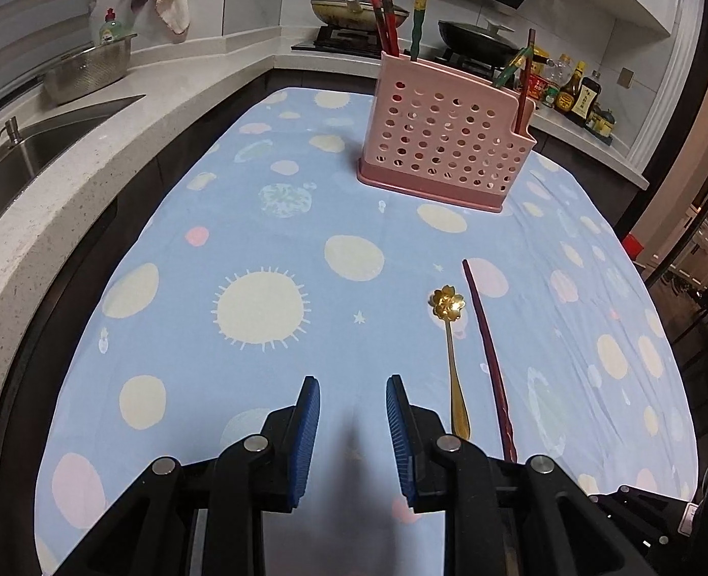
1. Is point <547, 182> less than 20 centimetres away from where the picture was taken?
No
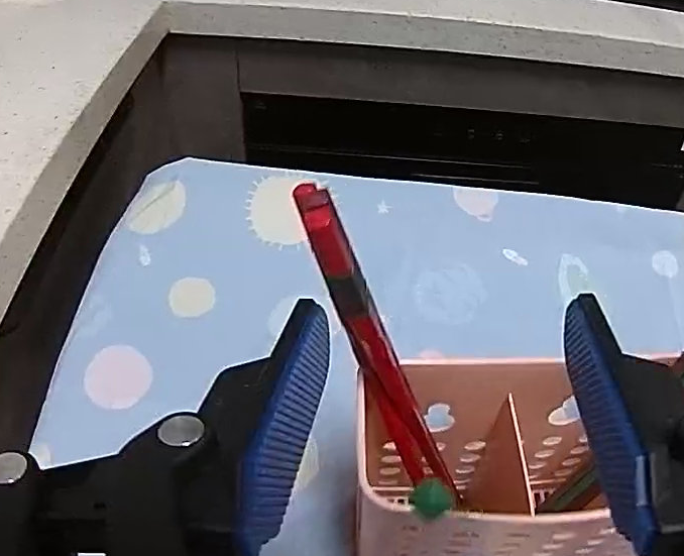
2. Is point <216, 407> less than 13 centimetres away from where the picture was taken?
Yes
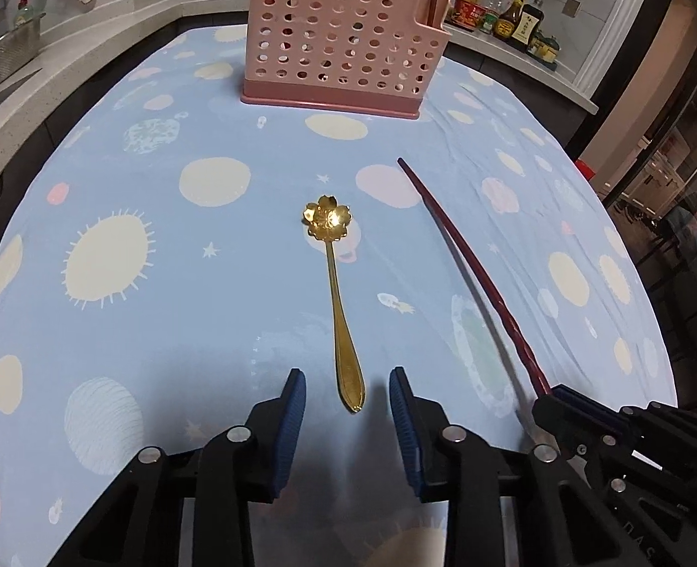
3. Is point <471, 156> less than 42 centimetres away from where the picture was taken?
Yes
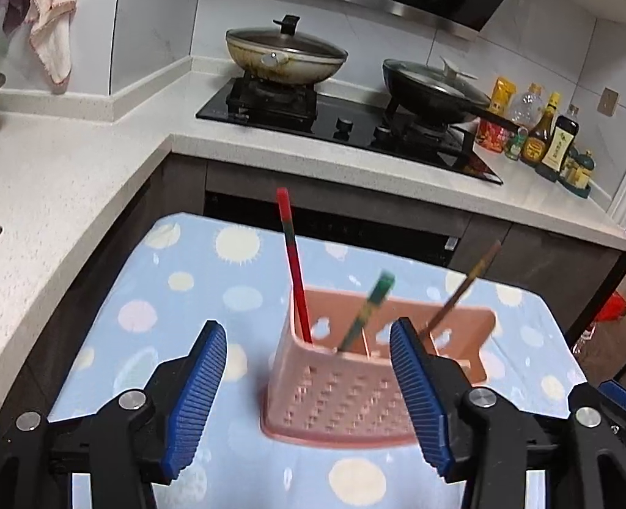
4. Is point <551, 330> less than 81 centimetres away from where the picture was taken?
Yes
